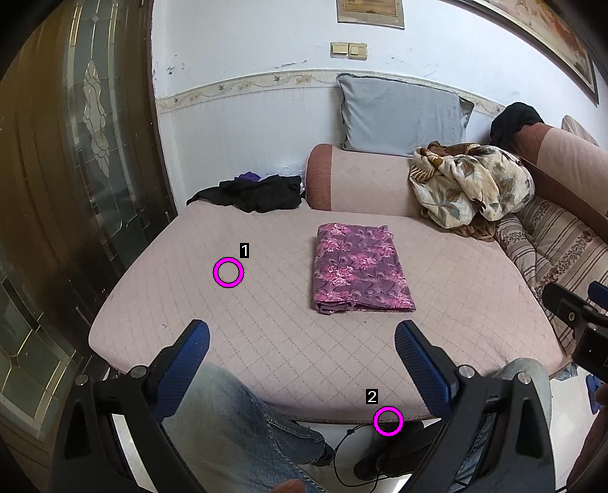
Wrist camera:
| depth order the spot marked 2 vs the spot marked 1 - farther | The spot marked 1 |
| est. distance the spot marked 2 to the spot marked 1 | 20 inches |
